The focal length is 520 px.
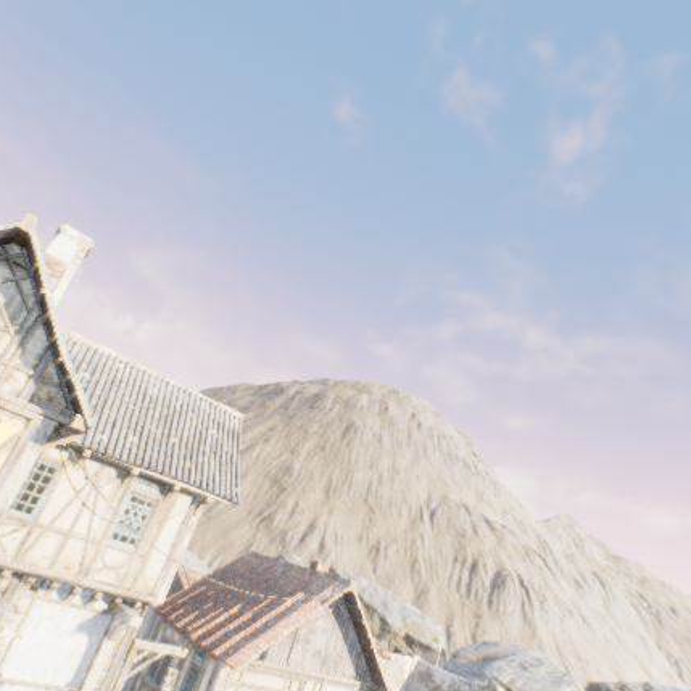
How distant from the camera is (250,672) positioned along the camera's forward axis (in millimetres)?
14786

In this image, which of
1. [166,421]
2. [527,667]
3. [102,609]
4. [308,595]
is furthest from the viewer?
[527,667]

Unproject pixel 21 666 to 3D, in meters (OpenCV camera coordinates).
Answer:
(-7.54, 7.59, 12.05)

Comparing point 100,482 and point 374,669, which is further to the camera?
point 374,669

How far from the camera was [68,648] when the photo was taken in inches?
497

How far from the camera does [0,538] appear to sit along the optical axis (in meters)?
11.9

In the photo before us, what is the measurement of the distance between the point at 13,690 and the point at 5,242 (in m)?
10.1

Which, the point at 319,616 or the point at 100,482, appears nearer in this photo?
the point at 100,482

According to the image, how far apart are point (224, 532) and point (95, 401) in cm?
5108

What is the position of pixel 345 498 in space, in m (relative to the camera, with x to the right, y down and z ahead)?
(0.21, 22.07, 71.52)

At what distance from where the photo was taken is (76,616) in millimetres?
12855

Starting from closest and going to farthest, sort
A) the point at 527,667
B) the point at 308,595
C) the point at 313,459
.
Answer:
the point at 308,595, the point at 527,667, the point at 313,459

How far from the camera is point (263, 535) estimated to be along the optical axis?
6020 cm

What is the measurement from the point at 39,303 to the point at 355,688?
15126 mm

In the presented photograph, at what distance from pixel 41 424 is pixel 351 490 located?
66.7 m

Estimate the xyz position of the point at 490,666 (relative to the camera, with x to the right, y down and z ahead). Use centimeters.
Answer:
(989, 2190, 3268)

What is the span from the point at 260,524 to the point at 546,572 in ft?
137

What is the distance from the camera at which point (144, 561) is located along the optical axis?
527 inches

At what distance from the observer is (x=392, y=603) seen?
38353 mm

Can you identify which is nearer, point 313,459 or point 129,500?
point 129,500

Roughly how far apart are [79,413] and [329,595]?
955cm

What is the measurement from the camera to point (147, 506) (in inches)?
541

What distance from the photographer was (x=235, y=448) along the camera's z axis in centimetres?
1651
